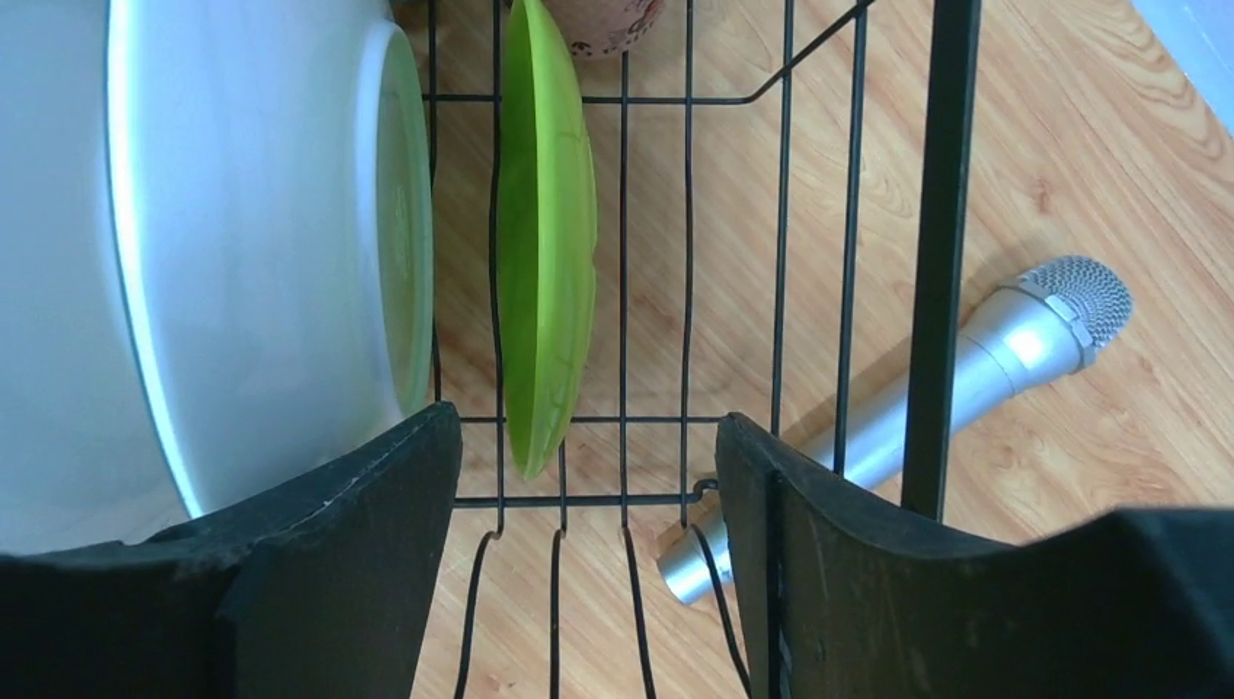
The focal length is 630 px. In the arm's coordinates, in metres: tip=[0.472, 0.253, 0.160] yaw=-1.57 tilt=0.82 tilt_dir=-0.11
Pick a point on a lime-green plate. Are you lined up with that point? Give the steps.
Lime-green plate: pixel (546, 178)
Going straight down, the gripper lands at: (566, 367)
Offset right in the picture ~ -0.009 m
Offset up in the picture ~ 0.055 m
Picture right, in the arm's axes = (cos(yaw), sin(yaw)) = (cos(-1.57), sin(-1.57)) = (0.001, -1.000)
Picture up, in the arm's axes = (-sin(yaw), cos(yaw)) = (1.000, 0.001)
Move = offset right * picture right + offset up * picture up = -0.009 * (0.001, -1.000) + 0.055 * (1.000, 0.001) = (0.055, 0.009) m
Goal = tip + move = (0.472, 0.253) + (0.055, 0.009) = (0.527, 0.262) m
Distance to move = sqrt(0.055**2 + 0.009**2) = 0.056 m
Lined up (within 0.02 m)? 0.056 >= 0.02, so no
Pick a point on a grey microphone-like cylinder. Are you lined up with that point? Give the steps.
Grey microphone-like cylinder: pixel (1051, 316)
Going straight down, the gripper lands at: (566, 367)
Offset right in the picture ~ 0.200 m
Offset up in the picture ~ 0.021 m
Picture right, in the arm's axes = (cos(yaw), sin(yaw)) = (cos(-1.57), sin(-1.57)) = (0.001, -1.000)
Picture up, in the arm's axes = (-sin(yaw), cos(yaw)) = (1.000, 0.001)
Move = offset right * picture right + offset up * picture up = 0.200 * (0.001, -1.000) + 0.021 * (1.000, 0.001) = (0.021, -0.200) m
Goal = tip + move = (0.472, 0.253) + (0.021, -0.200) = (0.493, 0.053) m
Distance to move = sqrt(0.021**2 + (-0.200)**2) = 0.201 m
Lined up (within 0.02 m)? 0.201 >= 0.02, so no
